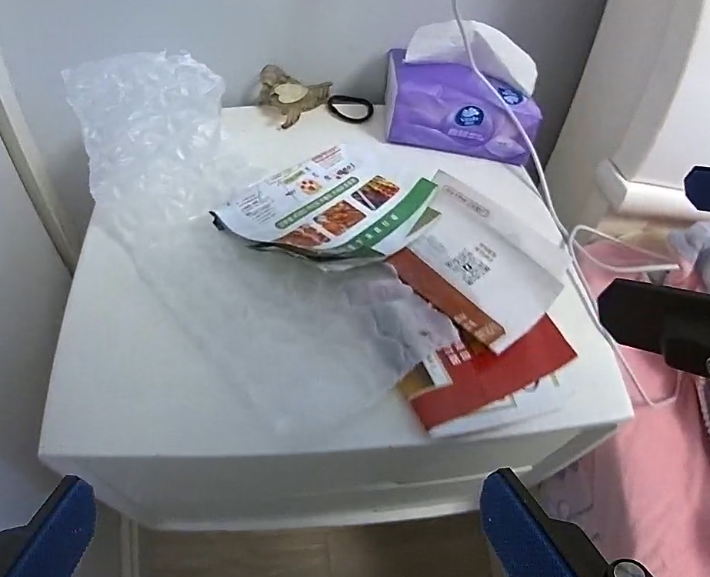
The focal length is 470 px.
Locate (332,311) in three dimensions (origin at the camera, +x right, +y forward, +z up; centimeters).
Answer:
(-1.4, 30.2, -1.4)

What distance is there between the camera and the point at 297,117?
16.76 inches

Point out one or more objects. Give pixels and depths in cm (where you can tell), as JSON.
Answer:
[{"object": "white charging cable", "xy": [459, 14]}, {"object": "black hair tie", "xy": [353, 110]}, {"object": "clear bubble-wrap sheet", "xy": [153, 151]}, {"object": "beige hair clip", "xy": [291, 95], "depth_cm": 41.3}, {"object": "purple tissue box", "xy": [459, 110], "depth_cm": 38.8}, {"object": "torn white envelope", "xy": [490, 251], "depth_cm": 33.7}]

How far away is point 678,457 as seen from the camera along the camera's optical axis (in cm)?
33.0

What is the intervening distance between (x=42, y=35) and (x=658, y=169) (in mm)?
577

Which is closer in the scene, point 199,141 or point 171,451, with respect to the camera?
point 171,451

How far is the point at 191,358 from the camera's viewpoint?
0.879ft

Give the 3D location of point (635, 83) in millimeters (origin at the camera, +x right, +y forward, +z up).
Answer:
(279, 375, 205)

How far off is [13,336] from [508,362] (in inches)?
18.07

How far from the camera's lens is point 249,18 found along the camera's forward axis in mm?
380

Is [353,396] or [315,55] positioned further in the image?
[315,55]

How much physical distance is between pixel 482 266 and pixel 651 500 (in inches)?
9.65

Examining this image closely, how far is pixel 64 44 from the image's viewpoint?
34.2 centimetres

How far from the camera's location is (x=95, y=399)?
240mm

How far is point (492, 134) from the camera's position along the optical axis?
402 millimetres

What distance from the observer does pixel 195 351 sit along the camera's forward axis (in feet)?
0.892

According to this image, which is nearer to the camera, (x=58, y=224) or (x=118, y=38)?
(x=118, y=38)

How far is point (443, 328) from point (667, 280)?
256 mm
